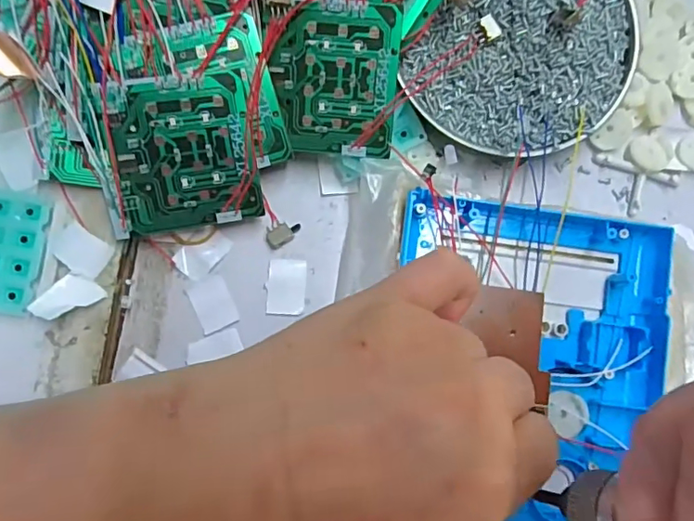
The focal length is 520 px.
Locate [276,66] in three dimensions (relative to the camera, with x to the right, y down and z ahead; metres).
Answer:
(-0.034, -0.095, 0.259)

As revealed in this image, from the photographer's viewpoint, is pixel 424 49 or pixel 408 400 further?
pixel 424 49

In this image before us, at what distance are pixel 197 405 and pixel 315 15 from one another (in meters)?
0.19

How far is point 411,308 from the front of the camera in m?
0.17

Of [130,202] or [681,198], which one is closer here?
[130,202]

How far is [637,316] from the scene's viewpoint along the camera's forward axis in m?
0.26

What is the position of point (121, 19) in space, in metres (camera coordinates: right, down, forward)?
(-0.102, -0.109, 0.240)

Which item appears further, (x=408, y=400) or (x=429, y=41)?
(x=429, y=41)

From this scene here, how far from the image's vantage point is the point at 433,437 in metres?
0.14

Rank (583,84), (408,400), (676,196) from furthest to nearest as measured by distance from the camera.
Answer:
(676,196) > (583,84) > (408,400)

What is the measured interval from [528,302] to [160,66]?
8.12 inches

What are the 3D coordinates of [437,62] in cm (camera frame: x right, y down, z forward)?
(4.9, -10.7, 28.3)

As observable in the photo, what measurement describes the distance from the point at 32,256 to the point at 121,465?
0.17 metres

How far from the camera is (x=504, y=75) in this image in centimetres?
28.2

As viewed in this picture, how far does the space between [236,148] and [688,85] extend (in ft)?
0.85

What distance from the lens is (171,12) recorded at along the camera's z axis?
244 millimetres

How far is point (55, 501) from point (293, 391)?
0.06 meters

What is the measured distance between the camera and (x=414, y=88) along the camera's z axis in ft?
0.92

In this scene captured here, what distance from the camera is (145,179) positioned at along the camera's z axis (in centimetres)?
25.7

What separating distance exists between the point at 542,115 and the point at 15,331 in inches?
11.43

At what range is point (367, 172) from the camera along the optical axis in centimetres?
26.5

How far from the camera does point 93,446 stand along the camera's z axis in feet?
0.44

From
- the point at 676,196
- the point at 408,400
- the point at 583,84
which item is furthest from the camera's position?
the point at 676,196
